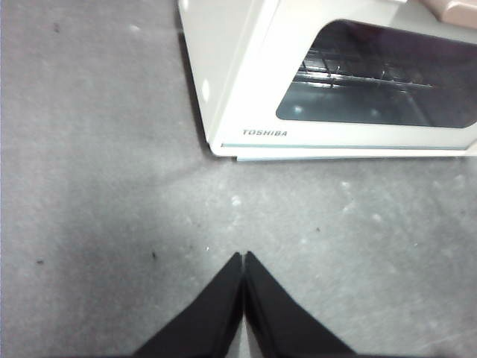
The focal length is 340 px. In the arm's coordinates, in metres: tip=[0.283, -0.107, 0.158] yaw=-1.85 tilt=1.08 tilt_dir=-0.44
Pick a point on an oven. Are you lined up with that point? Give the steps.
Oven: at (307, 55)
Going straight down, the gripper lands at: (189, 352)
Error right in the picture ~ 0.043 m
Error up in the picture ~ 0.157 m
Picture right, in the arm's axes = (cos(yaw), sin(yaw)) = (cos(-1.85), sin(-1.85)) = (-0.276, -0.961)
Picture up, in the arm's axes = (-sin(yaw), cos(yaw)) = (0.961, -0.276)
Move = error right * picture right + error up * picture up = 0.043 * (-0.276, -0.961) + 0.157 * (0.961, -0.276) = (0.139, -0.085) m
Goal = tip + move = (0.283, -0.107) + (0.139, -0.085) = (0.422, -0.192) m
Length of the move = sqrt(0.139**2 + (-0.085)**2) = 0.163 m
Lined up (within 0.02 m)? 0.163 >= 0.02, so no
